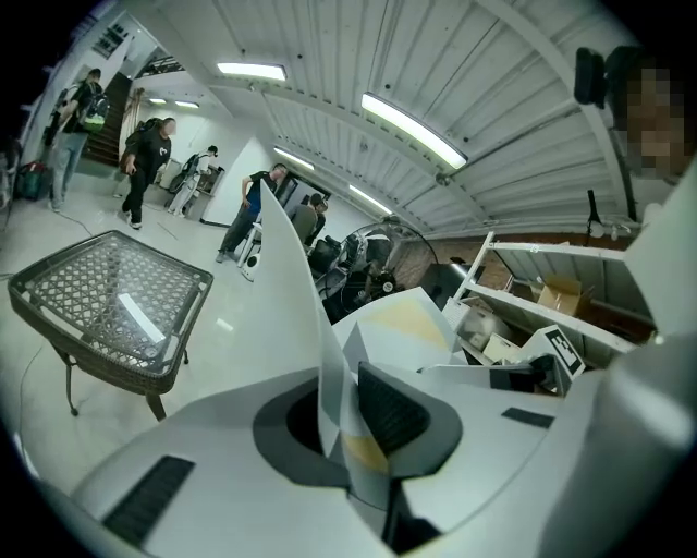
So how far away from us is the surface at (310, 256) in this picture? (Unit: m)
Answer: About 3.116 metres
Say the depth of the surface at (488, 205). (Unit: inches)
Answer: About 77.3 inches
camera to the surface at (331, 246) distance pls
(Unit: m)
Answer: About 3.185 metres
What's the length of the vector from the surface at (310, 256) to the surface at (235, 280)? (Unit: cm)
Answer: About 145.6 centimetres
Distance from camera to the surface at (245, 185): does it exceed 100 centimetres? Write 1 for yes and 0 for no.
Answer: 1
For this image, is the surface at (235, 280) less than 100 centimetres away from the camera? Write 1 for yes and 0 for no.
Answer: 0
